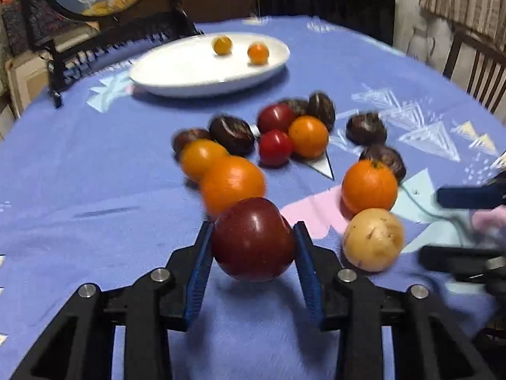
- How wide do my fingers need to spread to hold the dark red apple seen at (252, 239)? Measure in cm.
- 3.7 cm
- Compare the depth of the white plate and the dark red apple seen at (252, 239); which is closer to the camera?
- the dark red apple
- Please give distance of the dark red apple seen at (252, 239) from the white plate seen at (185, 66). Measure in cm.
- 38.8 cm
